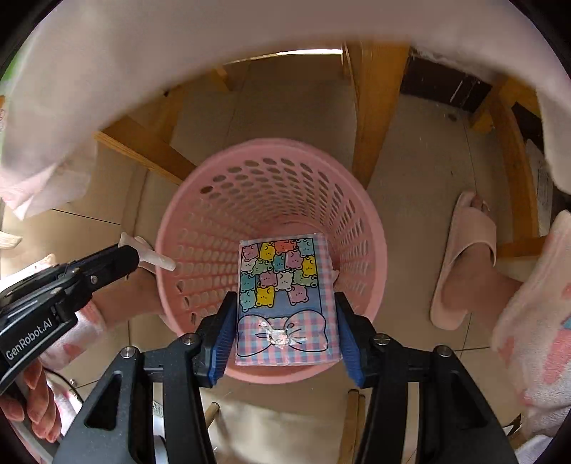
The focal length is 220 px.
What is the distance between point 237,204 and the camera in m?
0.305

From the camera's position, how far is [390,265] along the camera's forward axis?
36.5 cm

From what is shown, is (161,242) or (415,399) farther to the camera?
(415,399)

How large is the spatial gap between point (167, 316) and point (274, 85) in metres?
0.558

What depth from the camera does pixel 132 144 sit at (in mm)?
236

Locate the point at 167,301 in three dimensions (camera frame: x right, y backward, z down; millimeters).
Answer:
(-131, -213, 68)

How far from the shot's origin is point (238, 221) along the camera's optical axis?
0.337 meters

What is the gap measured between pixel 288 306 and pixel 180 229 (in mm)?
194

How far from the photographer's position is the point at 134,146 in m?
0.241

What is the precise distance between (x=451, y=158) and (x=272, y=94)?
452 millimetres

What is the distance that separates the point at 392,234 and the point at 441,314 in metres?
0.182

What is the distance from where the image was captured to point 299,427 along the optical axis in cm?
36.1

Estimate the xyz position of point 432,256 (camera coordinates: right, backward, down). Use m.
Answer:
(0.277, -0.347, 0.030)

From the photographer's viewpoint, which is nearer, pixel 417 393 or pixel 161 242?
pixel 161 242

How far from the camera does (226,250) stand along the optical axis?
0.336 metres

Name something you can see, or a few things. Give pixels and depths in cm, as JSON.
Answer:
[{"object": "pink basket", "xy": [271, 185], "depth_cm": 28.6}, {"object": "tissue pack", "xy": [286, 285], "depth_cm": 11.1}]

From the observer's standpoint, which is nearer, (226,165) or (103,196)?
(226,165)

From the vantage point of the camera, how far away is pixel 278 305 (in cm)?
10.5
